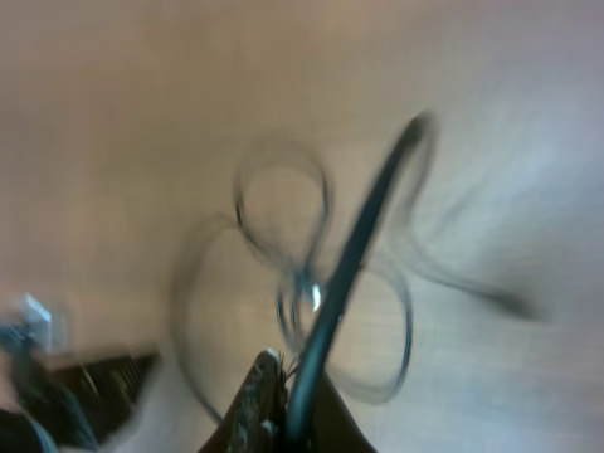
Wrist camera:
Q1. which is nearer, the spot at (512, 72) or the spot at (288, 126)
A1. The spot at (512, 72).

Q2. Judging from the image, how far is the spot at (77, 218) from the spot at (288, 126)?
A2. 402 mm.

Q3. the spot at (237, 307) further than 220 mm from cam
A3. Yes.

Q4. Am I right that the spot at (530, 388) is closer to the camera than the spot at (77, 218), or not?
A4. Yes.

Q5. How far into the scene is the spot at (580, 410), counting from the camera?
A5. 337 mm.

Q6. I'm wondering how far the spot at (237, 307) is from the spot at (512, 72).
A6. 385 mm.

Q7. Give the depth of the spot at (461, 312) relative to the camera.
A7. 384 mm.

